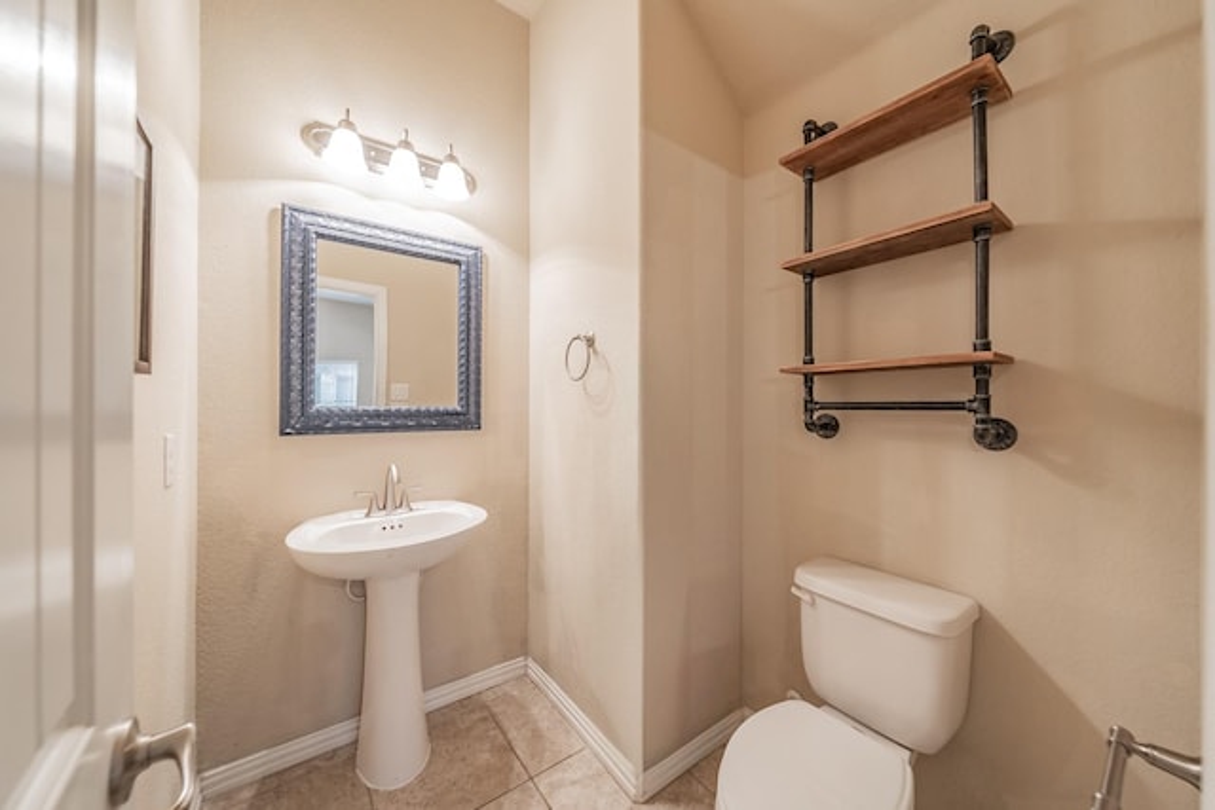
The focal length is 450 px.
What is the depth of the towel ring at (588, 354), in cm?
162.5
